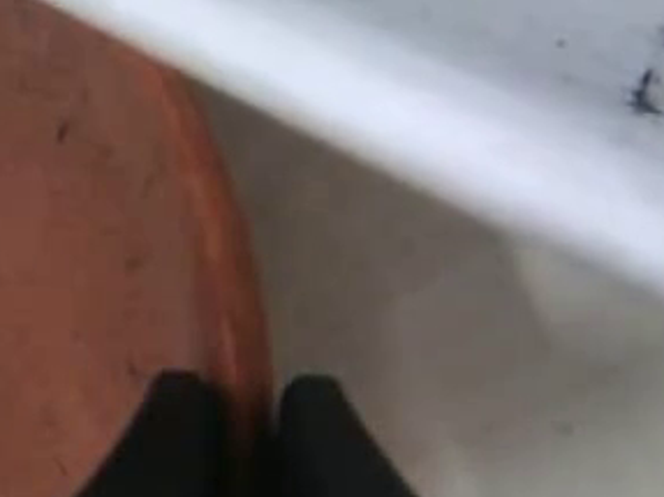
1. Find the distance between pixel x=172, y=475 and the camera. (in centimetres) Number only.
9.3
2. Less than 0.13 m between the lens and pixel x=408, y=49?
nope
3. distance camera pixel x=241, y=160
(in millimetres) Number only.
173
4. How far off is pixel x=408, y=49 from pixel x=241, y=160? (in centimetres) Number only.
3.1
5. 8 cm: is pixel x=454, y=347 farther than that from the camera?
yep
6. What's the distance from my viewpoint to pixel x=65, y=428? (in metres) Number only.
0.147
